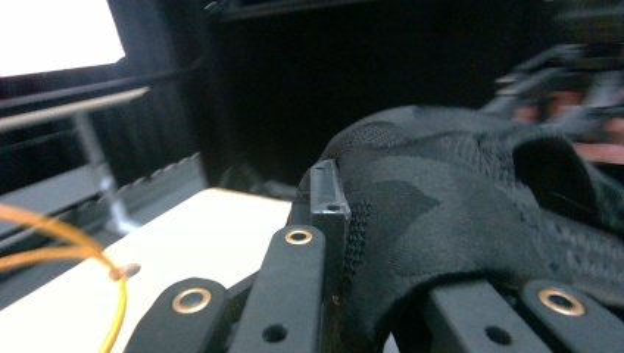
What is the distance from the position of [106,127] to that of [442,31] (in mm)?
2024

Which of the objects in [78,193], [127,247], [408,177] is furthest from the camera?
[78,193]

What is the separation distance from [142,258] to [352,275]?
1.629 ft

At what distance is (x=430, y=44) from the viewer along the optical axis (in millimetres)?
677

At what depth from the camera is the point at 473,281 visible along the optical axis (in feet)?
0.204

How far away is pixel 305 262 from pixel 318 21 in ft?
2.759

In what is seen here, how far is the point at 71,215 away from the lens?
1.939 m

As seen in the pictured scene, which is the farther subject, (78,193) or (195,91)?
(78,193)

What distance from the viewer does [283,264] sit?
0.219ft

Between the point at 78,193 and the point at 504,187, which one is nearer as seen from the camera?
the point at 504,187

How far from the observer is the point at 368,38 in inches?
29.73

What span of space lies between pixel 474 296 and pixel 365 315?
0.077 feet

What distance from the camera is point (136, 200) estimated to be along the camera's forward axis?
205.2 centimetres

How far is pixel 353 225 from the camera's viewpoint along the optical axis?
0.276 ft

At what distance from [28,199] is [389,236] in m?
1.842

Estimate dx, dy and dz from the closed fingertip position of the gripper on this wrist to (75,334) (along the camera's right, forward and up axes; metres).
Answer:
(-0.282, 0.251, -0.174)

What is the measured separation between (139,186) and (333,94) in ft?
6.232

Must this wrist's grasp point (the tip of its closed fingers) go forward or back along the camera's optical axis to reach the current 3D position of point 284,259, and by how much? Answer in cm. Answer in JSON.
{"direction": "back", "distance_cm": 4.5}

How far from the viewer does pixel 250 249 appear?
478 millimetres

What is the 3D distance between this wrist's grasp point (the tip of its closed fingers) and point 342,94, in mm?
801

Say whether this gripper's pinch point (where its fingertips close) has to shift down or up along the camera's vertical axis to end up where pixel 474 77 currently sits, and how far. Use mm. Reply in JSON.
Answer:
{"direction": "up", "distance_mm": 211}

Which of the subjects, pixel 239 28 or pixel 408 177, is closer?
pixel 408 177

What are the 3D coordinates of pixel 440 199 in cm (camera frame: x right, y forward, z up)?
(3.1, 7.7, -0.5)

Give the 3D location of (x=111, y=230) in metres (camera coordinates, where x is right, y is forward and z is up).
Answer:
(-1.126, 1.776, -0.299)

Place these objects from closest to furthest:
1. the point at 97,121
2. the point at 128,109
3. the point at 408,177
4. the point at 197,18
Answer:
the point at 408,177
the point at 197,18
the point at 97,121
the point at 128,109

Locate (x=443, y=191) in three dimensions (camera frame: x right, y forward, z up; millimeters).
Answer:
(32, 78, -4)

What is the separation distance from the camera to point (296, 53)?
888 millimetres
